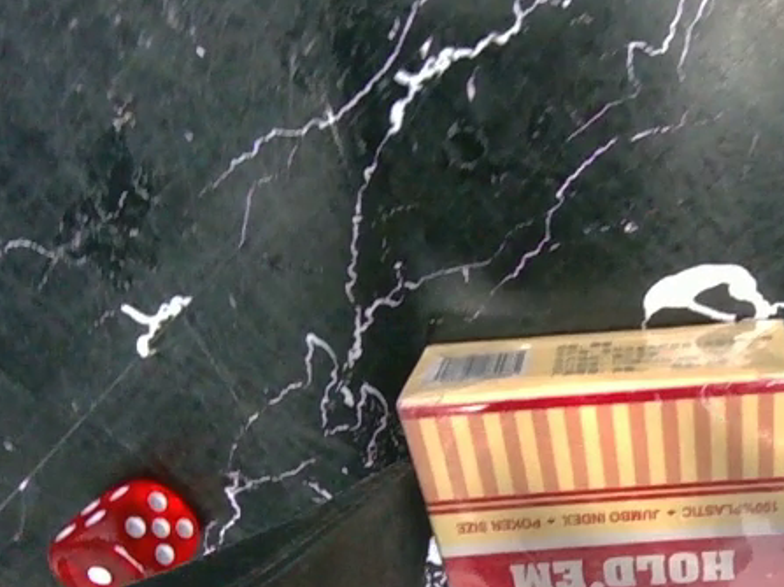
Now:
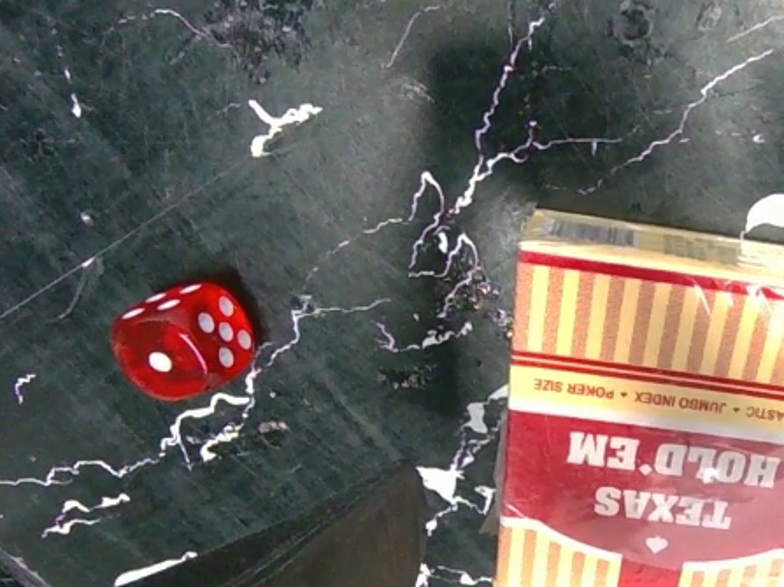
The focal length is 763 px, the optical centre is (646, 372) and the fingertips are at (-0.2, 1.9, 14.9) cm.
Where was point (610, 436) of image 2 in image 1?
[551, 562]
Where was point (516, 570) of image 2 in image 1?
out of view
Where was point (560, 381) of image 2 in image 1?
[482, 521]
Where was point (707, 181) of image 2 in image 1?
[591, 280]
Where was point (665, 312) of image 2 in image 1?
[567, 435]
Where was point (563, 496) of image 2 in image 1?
out of view
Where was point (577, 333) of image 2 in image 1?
[484, 473]
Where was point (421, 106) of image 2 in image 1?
[285, 273]
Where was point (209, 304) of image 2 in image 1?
[138, 505]
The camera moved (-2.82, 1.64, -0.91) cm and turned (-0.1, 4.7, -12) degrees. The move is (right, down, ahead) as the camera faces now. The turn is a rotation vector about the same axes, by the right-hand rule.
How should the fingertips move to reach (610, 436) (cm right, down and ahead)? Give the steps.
In image 1: (551, 562)
Lens distortion: small
Corrected for the turn = (551, 562) rotated by (0.1, -4.7, 12) degrees = (449, 533)
Disparity in x = 449 - 610 = -161 px
Pixels from centre = 449 - 646 = -197 px
Depth = (focal length * move right - pixels from centre * move ahead) / disparity = (763 * (-2.82) - (-197) * (-0.91)) / (-161) = (-2151.66 - 179.27) / (-161) = -2330.93 / (-161) = 14.5 cm
Right of the camera = (x - centre x) * depth / focal length = (610 - 646) * 14.5 / 763 = -0.7 cm
Down from the camera = (y - centre y) * depth / focal length = (436 - 372) * 14.5 / 763 = 1.2 cm
From the fingertips = (right, down, depth) - fingertips = (-0.7, 1.2, 14.5) - (-0.2, 1.9, 14.9) = (-0.5, -0.7, -0.4) cm
Between the fingers? yes
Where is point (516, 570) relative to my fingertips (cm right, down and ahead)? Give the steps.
In image 1: out of view, so can't triangulate
Depth: about 16.0 cm
Right of the camera = (x - centre x) * depth / focal length = (516 - 646) * 16.0 / 763 = -2.7 cm
Down from the camera = (y - centre y) * depth / focal length = (570 - 372) * 16.0 / 763 = 4.2 cm
From the fingertips = (right, down, depth) - fingertips = (-2.7, 4.2, 16.0) - (-0.2, 1.9, 14.9) = (-2.5, 2.3, 1.1) cm
Between the fingers? no
